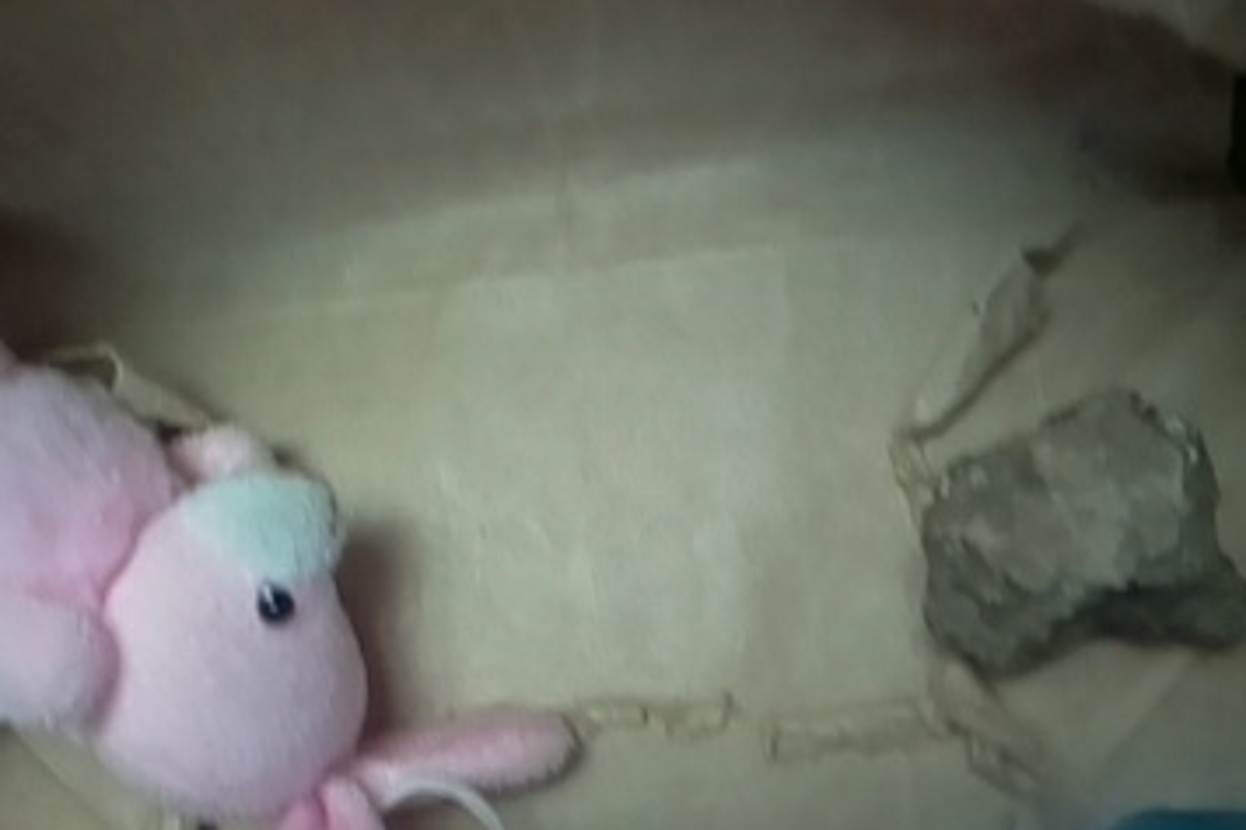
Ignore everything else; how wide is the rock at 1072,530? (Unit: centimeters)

3.0 centimeters

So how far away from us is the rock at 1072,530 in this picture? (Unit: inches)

4.8 inches

